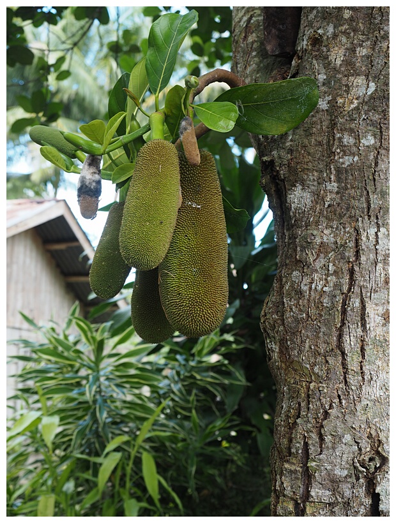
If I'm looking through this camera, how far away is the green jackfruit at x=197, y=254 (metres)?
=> approx. 1.61 meters
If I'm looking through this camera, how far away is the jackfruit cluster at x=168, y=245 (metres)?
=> approx. 1.58 meters
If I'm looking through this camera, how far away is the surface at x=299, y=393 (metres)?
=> approx. 1.78 meters
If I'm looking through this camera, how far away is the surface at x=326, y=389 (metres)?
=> approx. 1.74 meters
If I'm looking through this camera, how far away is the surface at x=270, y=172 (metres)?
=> approx. 1.94 meters
